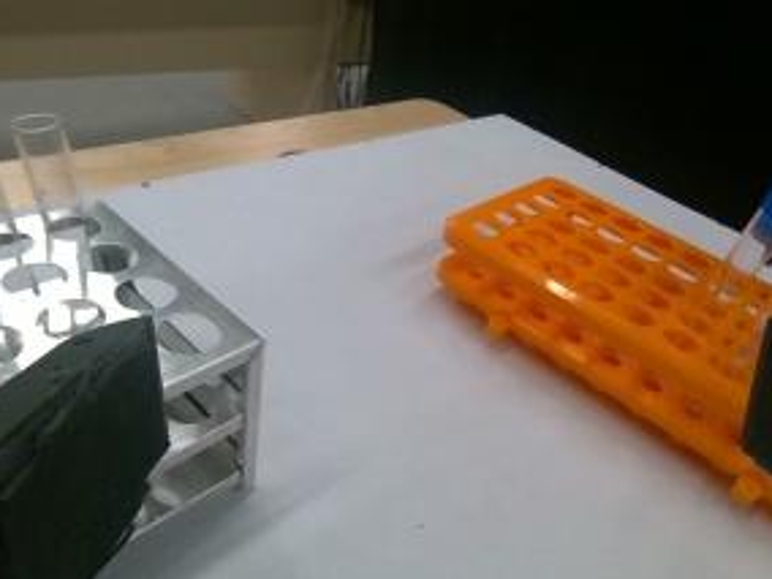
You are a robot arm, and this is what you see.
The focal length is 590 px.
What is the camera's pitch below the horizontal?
Around 35°.
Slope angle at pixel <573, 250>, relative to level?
Around 6°.
